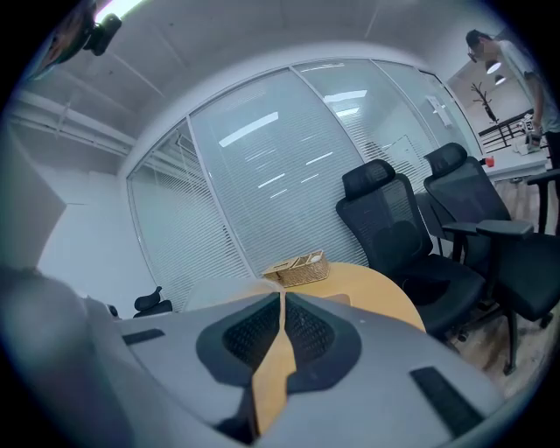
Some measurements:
Q: Compute the depth of the spot at pixel x=260, y=114 in camera coordinates.
(A) 88.8 cm
(B) 43.0 cm
(C) 183.2 cm
A: A
Q: Estimate how far from the lens the spot at pixel x=262, y=154 is.
(A) 90.3 cm
(B) 151.3 cm
(C) 253.5 cm
(D) 424.7 cm
A: A
Q: How much is the distance from the spot at pixel x=260, y=114 to the spot at pixel x=275, y=224?
(A) 131.9 cm
(B) 271.3 cm
(C) 92.0 cm
(D) 189.2 cm
A: C
Q: Say the depth of the spot at pixel x=201, y=250.
(A) 96.8 cm
(B) 190.9 cm
(C) 135.9 cm
A: A
Q: what is distance of the spot at pixel x=297, y=241 to the camera
(A) 91.1 cm
(B) 41.9 cm
A: A
Q: How far is the spot at pixel x=248, y=191 from where the picture was taken?
(A) 25.3 cm
(B) 92.6 cm
(C) 48.4 cm
A: B
